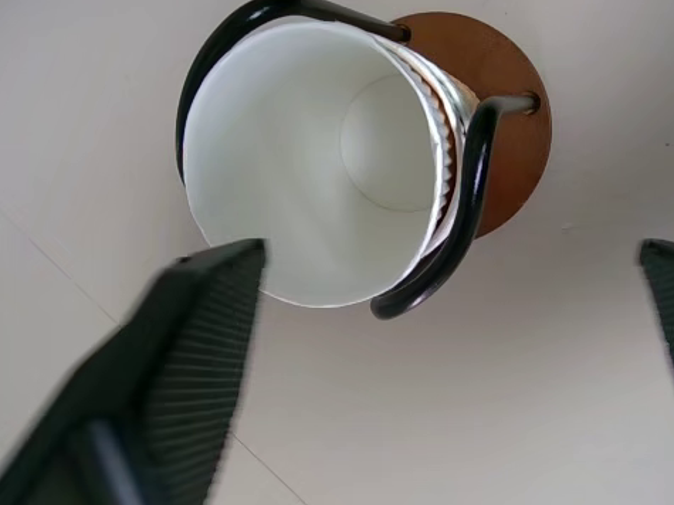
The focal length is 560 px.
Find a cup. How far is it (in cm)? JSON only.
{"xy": [329, 143], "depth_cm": 23.3}
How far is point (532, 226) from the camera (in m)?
0.258
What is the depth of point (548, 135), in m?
0.239
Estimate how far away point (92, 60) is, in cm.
31.2
